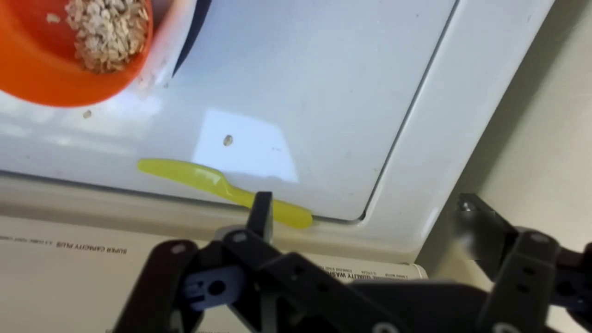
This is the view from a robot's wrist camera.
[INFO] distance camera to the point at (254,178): 32.5 cm
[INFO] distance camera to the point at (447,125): 33.2 cm
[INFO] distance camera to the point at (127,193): 31.8 cm
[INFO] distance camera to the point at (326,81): 29.1 cm
